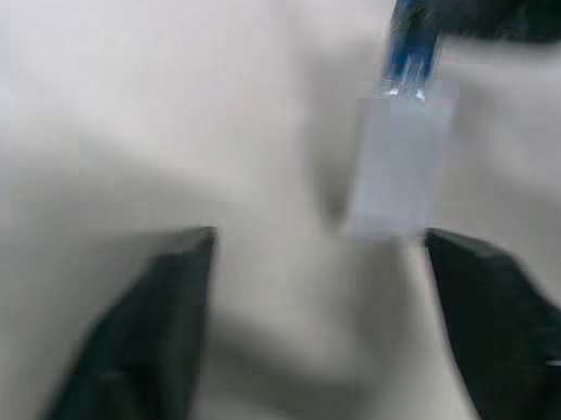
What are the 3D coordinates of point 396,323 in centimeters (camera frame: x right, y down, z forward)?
(2.9, 2.8, 10.5)

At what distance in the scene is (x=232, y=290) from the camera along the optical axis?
0.332 feet

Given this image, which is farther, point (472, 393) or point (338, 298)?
point (338, 298)

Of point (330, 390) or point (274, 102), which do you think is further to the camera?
point (274, 102)

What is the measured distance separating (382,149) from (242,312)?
2.05 inches

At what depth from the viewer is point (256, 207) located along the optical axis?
0.11 metres

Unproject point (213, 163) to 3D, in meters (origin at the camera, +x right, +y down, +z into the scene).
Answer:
(-0.018, -0.012, 0.115)

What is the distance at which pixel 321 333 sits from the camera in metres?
0.10

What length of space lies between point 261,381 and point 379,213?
5.1cm

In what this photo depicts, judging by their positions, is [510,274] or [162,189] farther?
[162,189]

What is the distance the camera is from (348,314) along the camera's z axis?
0.344ft

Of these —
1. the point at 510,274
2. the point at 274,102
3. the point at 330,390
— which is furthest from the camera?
the point at 274,102

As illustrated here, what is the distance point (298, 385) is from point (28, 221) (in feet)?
0.24

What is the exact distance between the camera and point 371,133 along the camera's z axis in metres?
0.10

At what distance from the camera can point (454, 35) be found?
9.7 centimetres

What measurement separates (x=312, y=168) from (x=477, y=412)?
0.07 metres

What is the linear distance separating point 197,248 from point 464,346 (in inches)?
2.25

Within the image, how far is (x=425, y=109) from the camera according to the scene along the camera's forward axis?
0.10 metres

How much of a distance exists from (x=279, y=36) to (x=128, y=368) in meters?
0.11

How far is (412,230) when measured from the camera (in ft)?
0.36

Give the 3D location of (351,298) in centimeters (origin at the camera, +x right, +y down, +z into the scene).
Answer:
(1.8, 2.2, 10.6)

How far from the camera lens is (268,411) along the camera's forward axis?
92 millimetres

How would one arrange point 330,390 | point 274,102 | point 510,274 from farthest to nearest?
point 274,102 > point 330,390 > point 510,274
